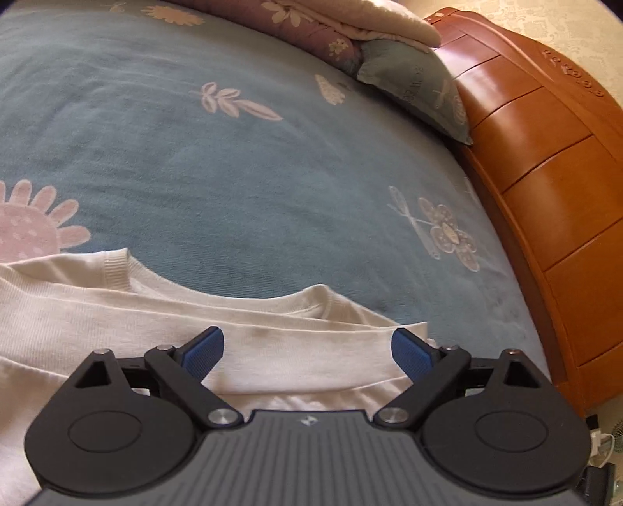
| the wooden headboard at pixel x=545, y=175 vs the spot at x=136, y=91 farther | wooden headboard at pixel x=545, y=175 |
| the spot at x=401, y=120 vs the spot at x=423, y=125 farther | spot at x=423, y=125 |
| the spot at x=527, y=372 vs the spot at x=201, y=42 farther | spot at x=201, y=42 |
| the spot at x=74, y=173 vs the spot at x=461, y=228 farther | spot at x=461, y=228 |
